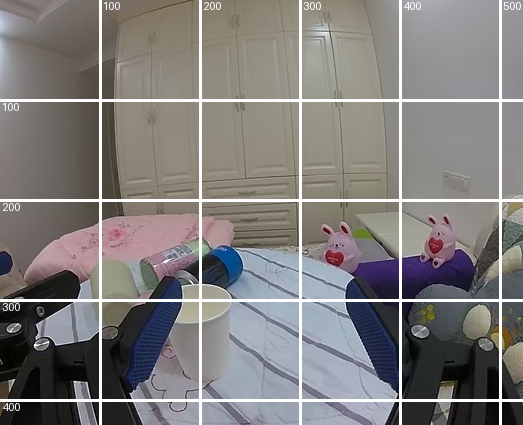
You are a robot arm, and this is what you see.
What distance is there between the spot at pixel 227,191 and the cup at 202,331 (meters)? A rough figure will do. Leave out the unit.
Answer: 1.9
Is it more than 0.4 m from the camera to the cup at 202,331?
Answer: No.
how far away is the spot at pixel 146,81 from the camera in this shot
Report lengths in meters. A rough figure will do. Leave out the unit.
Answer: 1.9
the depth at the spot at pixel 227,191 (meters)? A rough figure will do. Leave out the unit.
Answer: 2.1
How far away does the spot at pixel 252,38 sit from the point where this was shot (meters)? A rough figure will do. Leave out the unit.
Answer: 1.8
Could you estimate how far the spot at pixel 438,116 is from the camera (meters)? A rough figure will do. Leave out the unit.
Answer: 1.1
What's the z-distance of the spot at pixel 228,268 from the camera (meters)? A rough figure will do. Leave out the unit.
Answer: 0.4
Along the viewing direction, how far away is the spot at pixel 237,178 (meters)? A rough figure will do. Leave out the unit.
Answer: 2.1
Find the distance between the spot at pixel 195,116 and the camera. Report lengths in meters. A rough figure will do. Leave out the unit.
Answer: 2.0
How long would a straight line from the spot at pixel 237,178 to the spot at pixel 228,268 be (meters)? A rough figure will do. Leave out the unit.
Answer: 1.7
